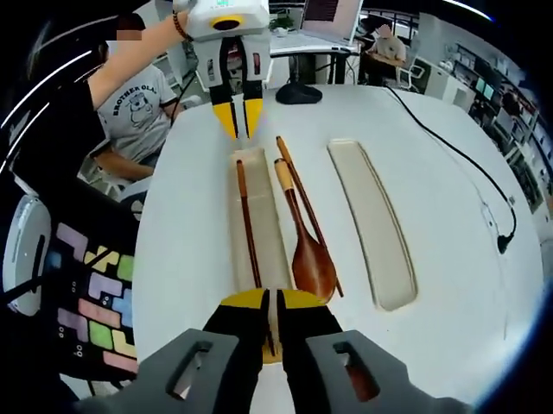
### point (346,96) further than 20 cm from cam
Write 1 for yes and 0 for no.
1

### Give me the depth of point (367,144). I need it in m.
around 0.257 m

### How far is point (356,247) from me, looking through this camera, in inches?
around 6.9 in

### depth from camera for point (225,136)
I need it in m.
around 0.295 m

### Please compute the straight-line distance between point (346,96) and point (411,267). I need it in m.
around 0.392 m

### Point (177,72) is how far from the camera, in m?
around 1.739 m

